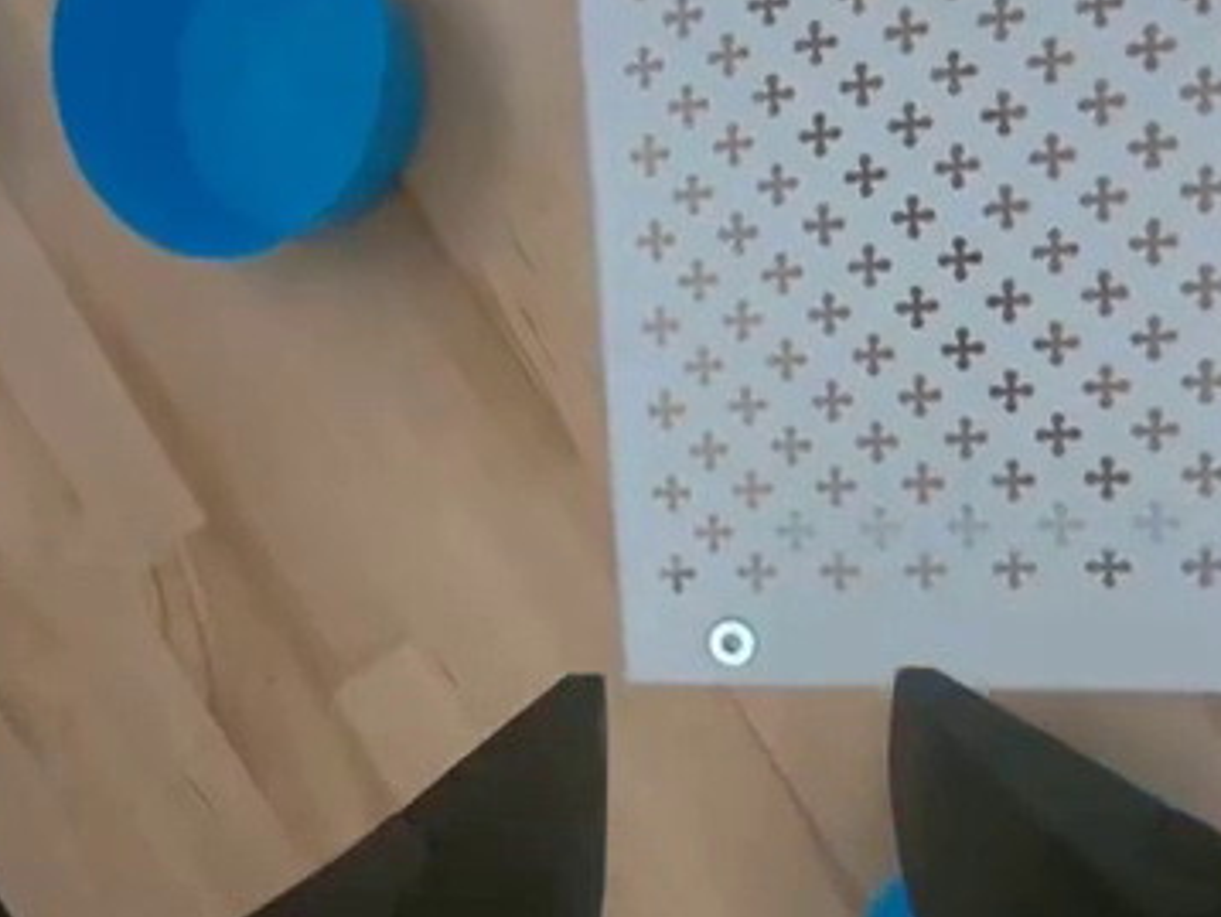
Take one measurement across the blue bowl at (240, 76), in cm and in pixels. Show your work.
Physical size ≈ 11.9 cm
Edges: (56, 83), (421, 83)
Size in the image = 421 - 56 = 365 px
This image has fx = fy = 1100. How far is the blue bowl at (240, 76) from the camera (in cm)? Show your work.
Depth = focal length * physical size / size in the image = 1100 * 11.9 / 365 = 35.9 cm
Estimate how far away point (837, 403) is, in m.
0.205
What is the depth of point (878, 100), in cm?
19.5
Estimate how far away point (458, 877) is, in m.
0.064
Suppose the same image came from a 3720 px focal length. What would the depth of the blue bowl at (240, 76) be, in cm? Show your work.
Depth = focal length * physical size / size in the image = 3720 * 11.9 / 365 = 121.3 cm
